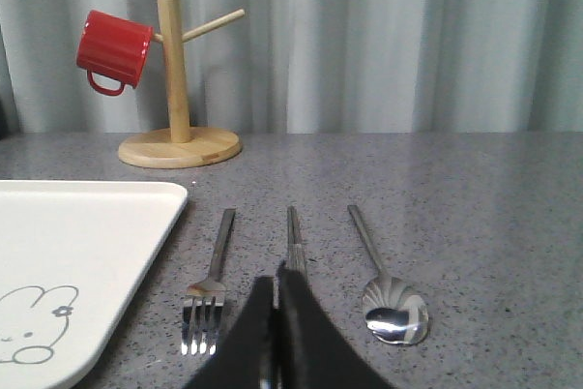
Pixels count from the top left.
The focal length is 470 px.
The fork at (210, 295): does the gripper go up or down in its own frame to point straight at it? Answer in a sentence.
For pointing at the fork at (210, 295), the required vertical shift in the gripper frame is down.

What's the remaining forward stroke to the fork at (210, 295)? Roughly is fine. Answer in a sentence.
Projected onto the approach axis, the distance from the fingertips to the fork at (210, 295) comes to 14cm.

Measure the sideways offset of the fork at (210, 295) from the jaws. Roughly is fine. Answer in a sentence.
The horizontal offset in the image from the tool tip to the fork at (210, 295) is 4cm left.

